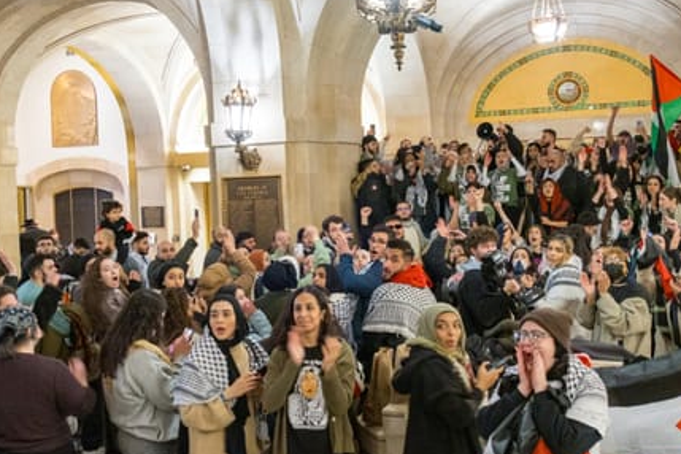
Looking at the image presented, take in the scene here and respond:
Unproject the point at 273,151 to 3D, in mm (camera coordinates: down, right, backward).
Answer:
(-956, -844, -10490)

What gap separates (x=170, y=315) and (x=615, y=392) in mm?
2532

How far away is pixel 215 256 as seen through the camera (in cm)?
777

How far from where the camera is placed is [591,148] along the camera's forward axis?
9.94 metres

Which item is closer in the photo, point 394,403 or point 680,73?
point 394,403

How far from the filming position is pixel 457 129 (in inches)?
768

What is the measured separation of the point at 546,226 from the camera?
903cm

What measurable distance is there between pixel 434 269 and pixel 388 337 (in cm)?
212

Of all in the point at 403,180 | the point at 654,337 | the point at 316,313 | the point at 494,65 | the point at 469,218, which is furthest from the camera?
the point at 494,65

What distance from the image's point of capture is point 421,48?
17502 mm

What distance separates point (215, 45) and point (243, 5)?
0.64 meters

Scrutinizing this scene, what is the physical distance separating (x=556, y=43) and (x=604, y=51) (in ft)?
3.68

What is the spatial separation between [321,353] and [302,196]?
21.5ft

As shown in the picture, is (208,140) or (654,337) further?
(208,140)

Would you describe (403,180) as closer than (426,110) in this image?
Yes

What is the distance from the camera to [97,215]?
67.3 ft

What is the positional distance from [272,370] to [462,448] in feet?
3.14

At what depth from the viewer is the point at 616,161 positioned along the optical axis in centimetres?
962

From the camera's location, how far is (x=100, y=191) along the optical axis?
20.6 meters

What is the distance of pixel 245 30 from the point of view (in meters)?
10.4

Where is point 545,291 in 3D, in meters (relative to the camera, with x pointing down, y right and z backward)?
(0.42, 1.35, -5.40)

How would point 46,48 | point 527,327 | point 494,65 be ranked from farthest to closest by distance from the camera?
1. point 494,65
2. point 46,48
3. point 527,327

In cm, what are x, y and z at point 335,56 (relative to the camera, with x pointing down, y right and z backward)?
(-219, -6, -1061)
